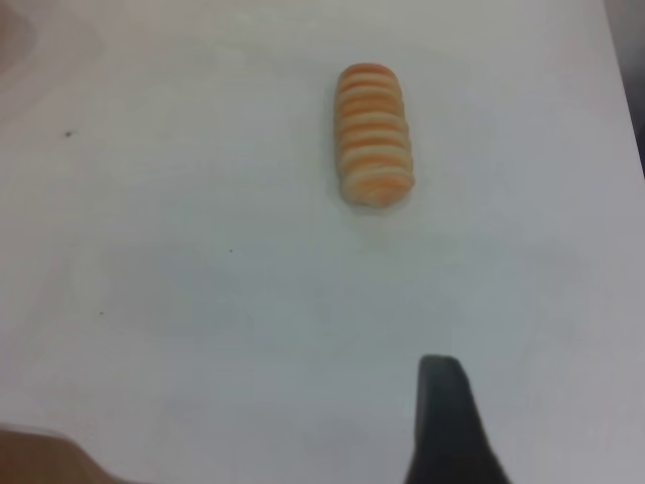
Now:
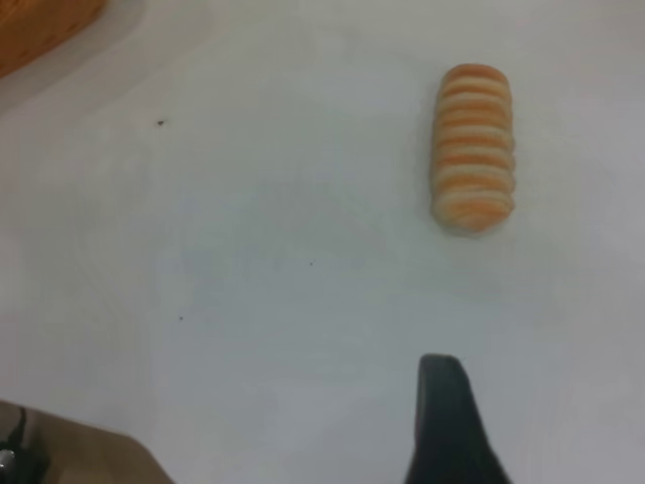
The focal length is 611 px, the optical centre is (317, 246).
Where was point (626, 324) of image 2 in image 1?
[526, 277]
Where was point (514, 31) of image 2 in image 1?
[397, 40]
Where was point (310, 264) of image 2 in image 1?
[231, 251]
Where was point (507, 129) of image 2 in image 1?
[400, 116]
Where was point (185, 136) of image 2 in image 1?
[96, 144]
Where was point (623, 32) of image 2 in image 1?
[491, 36]
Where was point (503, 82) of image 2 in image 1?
[392, 77]
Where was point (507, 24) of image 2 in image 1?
[390, 34]
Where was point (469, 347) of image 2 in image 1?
[388, 311]
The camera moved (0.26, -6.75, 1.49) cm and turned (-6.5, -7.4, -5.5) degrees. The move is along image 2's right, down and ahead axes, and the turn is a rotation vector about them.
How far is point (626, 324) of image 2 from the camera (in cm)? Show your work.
Match in image 1: (526, 277)
Lens distortion: small
Corrected for the turn = (526, 277) rotated by (6.5, 7.4, 5.5) degrees = (618, 232)
Shift in y = 232 - 324 = -92 px
Pixels from centre = 232 - 246 = -14 px
Depth = (focal length × move down - pixels from centre × move ahead) / shift = (611 × (-6.75) - (-14) × 1.49) / (-92) = (-4124.25 - (-20.86)) / (-92) = -4103.39 / (-92) = 44.6 cm
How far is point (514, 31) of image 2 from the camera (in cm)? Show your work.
Match in image 1: (397, 40)
Lens distortion: small
Corrected for the turn = (397, 40) rotated by (6.5, 7.4, 5.5) degrees = (509, -35)
Shift in y = -35 - 31 = -66 px
Pixels from centre = -35 - 246 = -281 px
Depth = (focal length × move down - pixels from centre × move ahead) / shift = (611 × (-6.75) - (-281) × 1.49) / (-66) = (-4124.25 - (-418.69)) / (-66) = -3705.56 / (-66) = 56.1 cm
